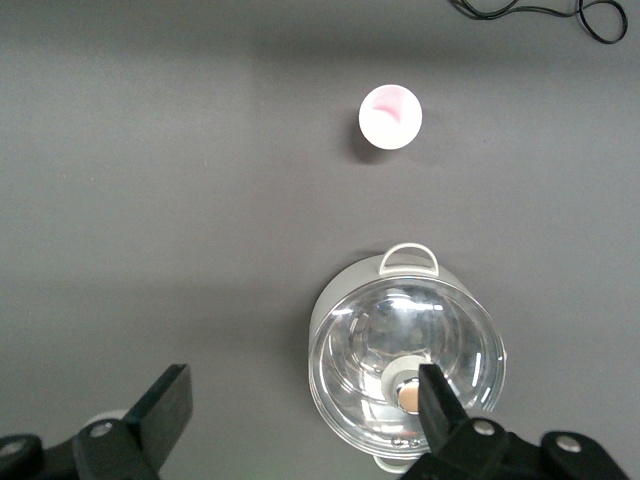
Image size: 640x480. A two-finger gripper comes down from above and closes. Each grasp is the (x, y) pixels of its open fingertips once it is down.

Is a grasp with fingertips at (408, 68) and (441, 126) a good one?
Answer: No

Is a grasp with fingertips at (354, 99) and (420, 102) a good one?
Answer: Yes

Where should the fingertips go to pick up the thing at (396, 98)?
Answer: [[363, 94], [409, 146]]

